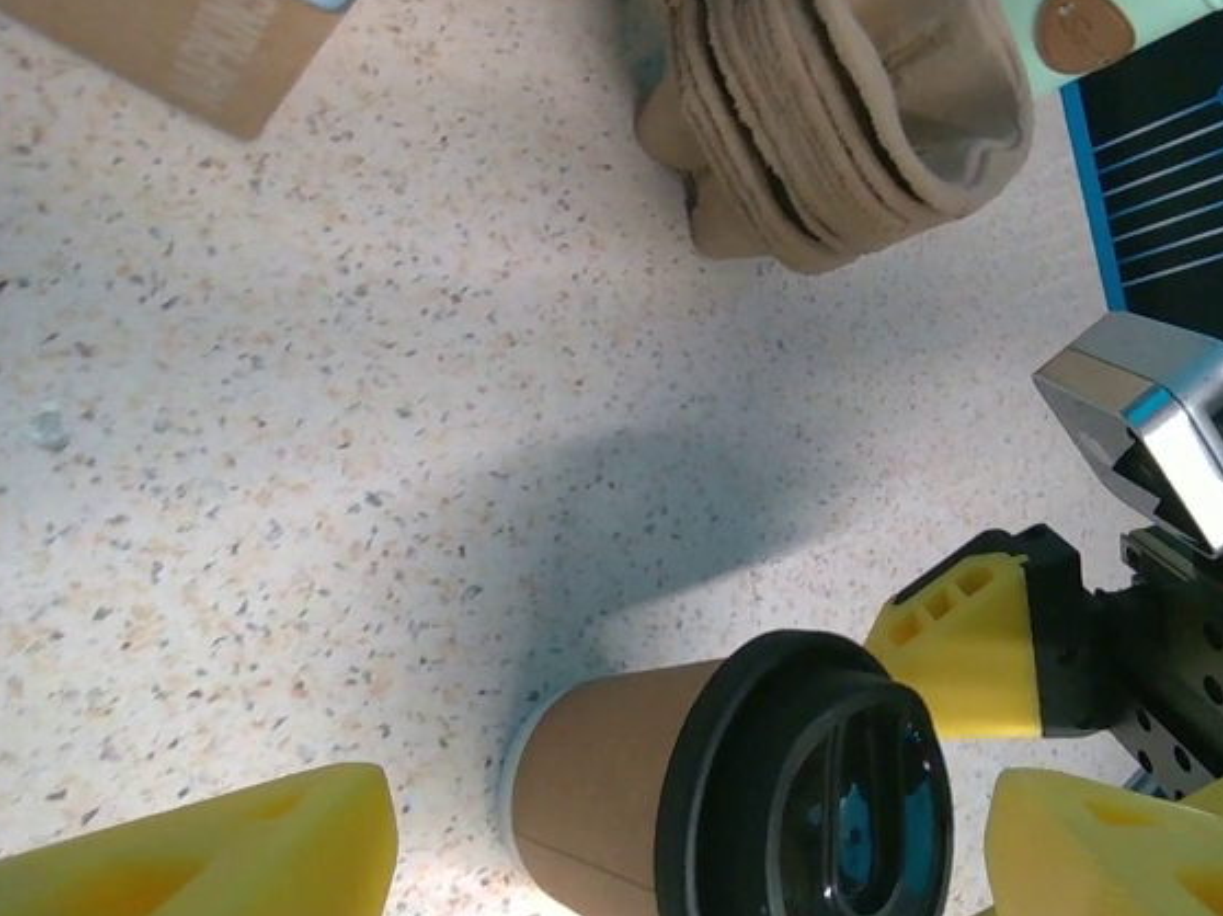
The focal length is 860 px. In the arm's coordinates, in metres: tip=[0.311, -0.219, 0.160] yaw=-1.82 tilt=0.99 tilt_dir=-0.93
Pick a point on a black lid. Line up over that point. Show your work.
Black lid: at (801, 860)
Spot straight below the gripper: (250, 748)
Offset right in the picture ≈ 0.075 m
Offset up in the picture ≈ -0.020 m
Picture right, in the arm's axes = (cos(yaw), sin(yaw)) = (cos(-1.82), sin(-1.82)) = (-0.247, -0.969)
Picture up, in the arm's axes = (-sin(yaw), cos(yaw)) = (0.969, -0.247)
Move = offset right · picture right + offset up · picture up = 0.075 · (-0.247, -0.969) + (-0.020) · (0.969, -0.247) = (-0.038, -0.068) m
Target = tip + move = (0.311, -0.219) + (-0.038, -0.068) = (0.273, -0.287) m
Distance to move = √((-0.038)² + (-0.068)²) = 0.078 m
Lined up before the move (within 0.02 m)? 0.078 ≥ 0.02, so no
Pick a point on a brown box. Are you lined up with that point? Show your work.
Brown box: at (218, 42)
Spot straight below the gripper: (250, 748)
Offset right in the picture ≈ -0.036 m
Offset up in the picture ≈ 0.151 m
Picture right, in the arm's axes = (cos(yaw), sin(yaw)) = (cos(-1.82), sin(-1.82)) = (-0.247, -0.969)
Picture up, in the arm's axes = (-sin(yaw), cos(yaw)) = (0.969, -0.247)
Move = offset right · picture right + offset up · picture up = -0.036 · (-0.247, -0.969) + 0.151 · (0.969, -0.247) = (0.155, -0.002) m
Target = tip + move = (0.311, -0.219) + (0.155, -0.002) = (0.466, -0.221) m
Distance to move = √(0.155² + (-0.002)²) = 0.155 m
Lined up (within 0.02 m)? 0.155 ≥ 0.02, so no
